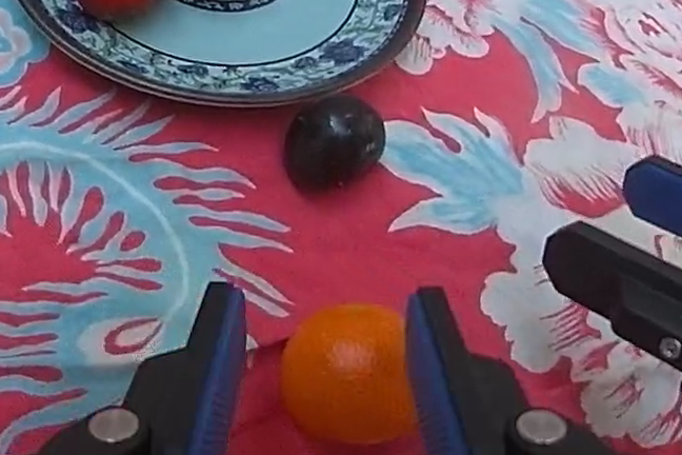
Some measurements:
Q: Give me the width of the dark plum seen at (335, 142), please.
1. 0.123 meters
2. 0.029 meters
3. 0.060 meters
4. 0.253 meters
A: 2.
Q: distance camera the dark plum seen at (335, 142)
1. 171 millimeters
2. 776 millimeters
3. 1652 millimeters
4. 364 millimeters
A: 1.
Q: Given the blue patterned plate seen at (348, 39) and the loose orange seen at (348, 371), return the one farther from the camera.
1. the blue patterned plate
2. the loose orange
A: 1.
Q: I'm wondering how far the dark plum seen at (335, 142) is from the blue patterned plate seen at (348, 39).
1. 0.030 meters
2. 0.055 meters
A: 2.
